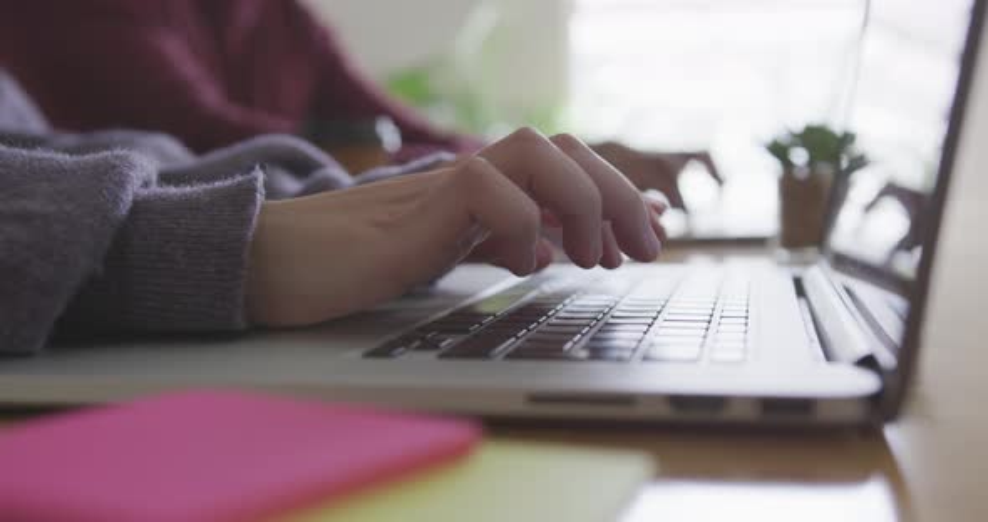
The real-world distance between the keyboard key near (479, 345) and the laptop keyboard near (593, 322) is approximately 53 mm.
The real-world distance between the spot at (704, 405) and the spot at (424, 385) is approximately 67 mm.
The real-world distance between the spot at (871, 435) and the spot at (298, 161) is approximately 276 mm.
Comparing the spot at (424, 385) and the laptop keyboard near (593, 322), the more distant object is the laptop keyboard near (593, 322).
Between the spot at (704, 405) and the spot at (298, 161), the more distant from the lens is the spot at (298, 161).
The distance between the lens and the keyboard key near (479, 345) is 409 mm.
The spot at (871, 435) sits 370 mm from the camera.
